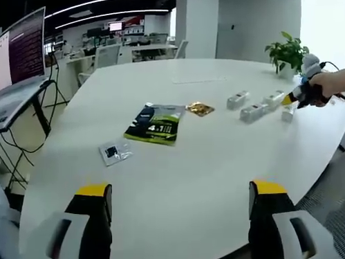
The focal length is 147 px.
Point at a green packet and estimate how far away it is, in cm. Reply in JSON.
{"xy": [155, 124], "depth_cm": 34.9}
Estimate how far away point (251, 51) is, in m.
2.715
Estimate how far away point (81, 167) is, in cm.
22.3
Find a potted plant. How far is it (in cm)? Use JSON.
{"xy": [287, 55], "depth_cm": 73.7}
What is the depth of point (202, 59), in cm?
116.2
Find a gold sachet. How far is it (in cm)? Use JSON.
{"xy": [199, 109], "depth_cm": 41.7}
